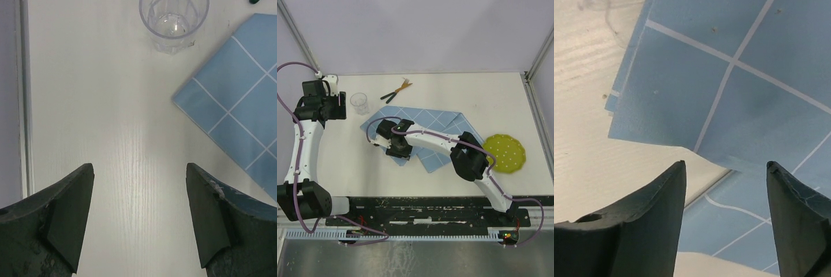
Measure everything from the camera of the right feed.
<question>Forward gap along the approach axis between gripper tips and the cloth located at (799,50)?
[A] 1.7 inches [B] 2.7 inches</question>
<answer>A</answer>
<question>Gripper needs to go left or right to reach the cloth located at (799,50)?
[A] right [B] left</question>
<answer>A</answer>
